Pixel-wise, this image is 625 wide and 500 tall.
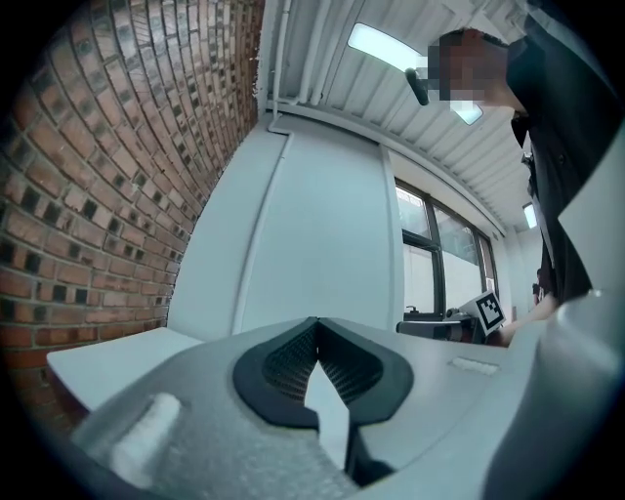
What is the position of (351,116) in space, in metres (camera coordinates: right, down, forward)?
(0.407, -1.432, 1.323)

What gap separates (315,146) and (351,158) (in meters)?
0.338

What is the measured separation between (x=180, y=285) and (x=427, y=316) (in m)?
2.066

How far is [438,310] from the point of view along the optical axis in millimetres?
1293

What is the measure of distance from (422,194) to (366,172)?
4.352ft

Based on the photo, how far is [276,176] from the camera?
0.955 m

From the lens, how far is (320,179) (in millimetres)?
1054

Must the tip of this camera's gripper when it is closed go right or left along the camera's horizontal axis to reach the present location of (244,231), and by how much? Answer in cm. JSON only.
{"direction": "left", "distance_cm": 41.3}

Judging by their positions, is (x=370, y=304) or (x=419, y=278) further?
(x=419, y=278)

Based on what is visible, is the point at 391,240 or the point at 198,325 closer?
the point at 198,325

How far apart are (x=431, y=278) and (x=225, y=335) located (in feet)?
6.617

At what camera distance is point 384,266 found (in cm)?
94.4

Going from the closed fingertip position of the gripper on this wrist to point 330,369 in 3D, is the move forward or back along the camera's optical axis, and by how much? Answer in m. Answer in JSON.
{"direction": "back", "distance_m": 0.029}

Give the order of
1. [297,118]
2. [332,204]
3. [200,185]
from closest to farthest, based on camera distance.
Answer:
[200,185] → [332,204] → [297,118]

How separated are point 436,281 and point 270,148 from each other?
87.06 inches

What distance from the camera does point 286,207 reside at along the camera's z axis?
0.911m

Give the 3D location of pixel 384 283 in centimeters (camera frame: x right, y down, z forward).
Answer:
(45.9, 26.4, 90.1)

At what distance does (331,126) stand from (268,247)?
1.499 meters

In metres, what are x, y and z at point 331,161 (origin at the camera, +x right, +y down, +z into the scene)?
(0.142, -0.699, 1.150)

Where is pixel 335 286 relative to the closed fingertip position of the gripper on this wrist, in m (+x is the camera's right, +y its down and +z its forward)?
(0.111, 0.193, 0.712)

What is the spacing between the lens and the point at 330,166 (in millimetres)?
1127

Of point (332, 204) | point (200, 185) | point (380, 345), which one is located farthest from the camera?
point (332, 204)

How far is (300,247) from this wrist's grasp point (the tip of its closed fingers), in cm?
74.6

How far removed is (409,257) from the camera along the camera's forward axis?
1462 millimetres

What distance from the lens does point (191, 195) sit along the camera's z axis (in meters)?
0.641

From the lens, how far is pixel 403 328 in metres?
0.192
